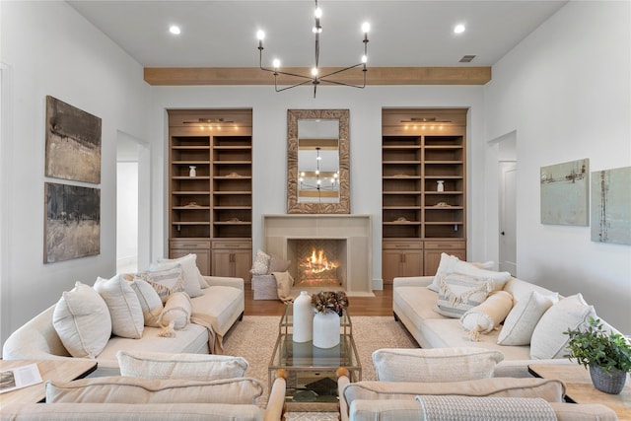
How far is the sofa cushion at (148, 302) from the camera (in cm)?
241.4
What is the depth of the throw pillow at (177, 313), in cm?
244.1
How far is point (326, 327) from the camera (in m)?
2.33
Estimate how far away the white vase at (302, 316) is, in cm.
245.3
